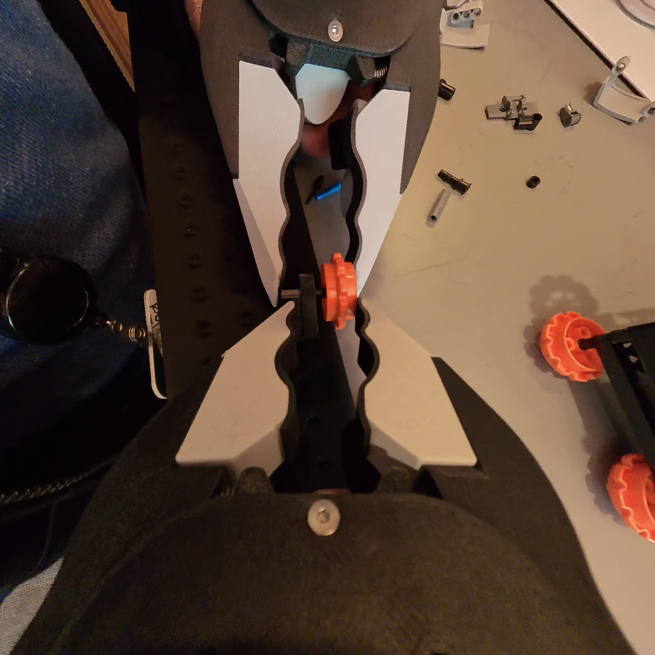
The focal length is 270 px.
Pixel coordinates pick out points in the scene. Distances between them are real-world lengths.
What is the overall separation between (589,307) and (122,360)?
0.302 metres

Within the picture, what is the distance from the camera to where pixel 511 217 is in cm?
19.2

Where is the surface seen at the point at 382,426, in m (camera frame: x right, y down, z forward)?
(0.014, 0.025, 0.070)

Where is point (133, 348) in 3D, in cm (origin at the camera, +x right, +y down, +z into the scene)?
(-12.9, 1.4, 18.4)

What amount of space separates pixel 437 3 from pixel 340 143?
0.201 ft

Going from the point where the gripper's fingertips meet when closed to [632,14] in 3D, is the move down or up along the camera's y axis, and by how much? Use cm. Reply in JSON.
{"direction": "up", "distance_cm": 24.7}

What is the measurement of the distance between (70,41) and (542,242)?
33.6cm

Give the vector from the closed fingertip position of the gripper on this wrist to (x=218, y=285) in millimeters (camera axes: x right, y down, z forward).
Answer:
(-65, -10, 9)

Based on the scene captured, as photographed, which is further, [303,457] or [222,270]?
[222,270]

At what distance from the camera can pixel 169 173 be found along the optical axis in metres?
0.180

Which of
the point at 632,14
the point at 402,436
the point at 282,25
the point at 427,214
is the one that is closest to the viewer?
the point at 402,436

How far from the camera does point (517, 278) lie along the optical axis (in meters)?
0.181

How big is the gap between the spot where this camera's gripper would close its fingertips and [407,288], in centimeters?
6.0

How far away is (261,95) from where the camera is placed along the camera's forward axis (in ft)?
0.361

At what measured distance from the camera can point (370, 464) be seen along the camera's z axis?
0.145 m

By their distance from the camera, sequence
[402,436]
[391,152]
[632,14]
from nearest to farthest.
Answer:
1. [402,436]
2. [391,152]
3. [632,14]

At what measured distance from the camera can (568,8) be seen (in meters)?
0.233

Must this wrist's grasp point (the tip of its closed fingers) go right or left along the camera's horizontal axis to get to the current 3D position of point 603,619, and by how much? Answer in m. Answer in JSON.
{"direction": "right", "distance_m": 0.041}

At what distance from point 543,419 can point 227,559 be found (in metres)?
0.184

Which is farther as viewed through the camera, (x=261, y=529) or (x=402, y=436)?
(x=402, y=436)

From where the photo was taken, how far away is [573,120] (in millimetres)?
204

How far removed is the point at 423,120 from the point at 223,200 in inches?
4.79

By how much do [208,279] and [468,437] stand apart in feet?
0.497

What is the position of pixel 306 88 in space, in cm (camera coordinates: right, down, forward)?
(-1.0, -11.3, 13.0)

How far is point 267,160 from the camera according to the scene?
11.9 centimetres

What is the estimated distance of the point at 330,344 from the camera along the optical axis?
0.521 ft

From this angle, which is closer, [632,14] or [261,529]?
[261,529]
